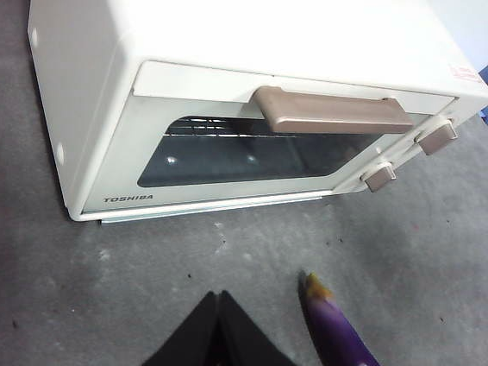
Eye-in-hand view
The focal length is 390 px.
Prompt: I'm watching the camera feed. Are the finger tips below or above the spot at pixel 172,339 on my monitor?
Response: above

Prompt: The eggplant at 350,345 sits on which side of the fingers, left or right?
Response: right

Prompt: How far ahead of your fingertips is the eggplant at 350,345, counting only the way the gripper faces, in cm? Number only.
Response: 19.2

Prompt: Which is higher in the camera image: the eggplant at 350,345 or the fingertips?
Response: the fingertips

